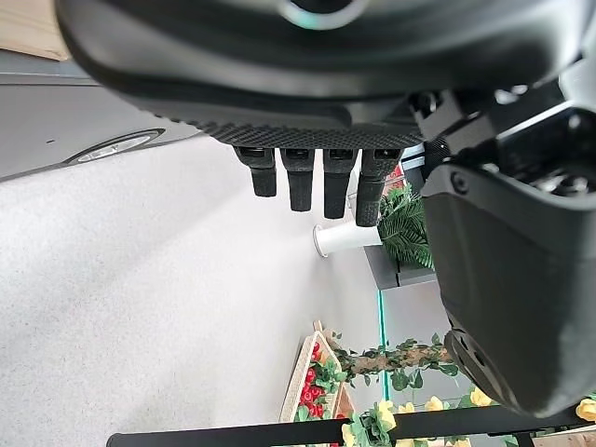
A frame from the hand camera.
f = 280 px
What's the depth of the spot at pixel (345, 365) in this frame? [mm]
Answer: The spot at pixel (345, 365) sits about 1441 millimeters away.
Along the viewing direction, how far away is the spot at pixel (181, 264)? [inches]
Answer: 32.1 inches from the camera.
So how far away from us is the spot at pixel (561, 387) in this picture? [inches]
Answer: Roughly 2.4 inches from the viewpoint.
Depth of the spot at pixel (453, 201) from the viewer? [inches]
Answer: 2.6 inches, roughly.
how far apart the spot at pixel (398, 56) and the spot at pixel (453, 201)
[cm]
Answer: The distance is about 3.5 centimeters.
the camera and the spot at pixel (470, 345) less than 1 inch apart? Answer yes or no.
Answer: no
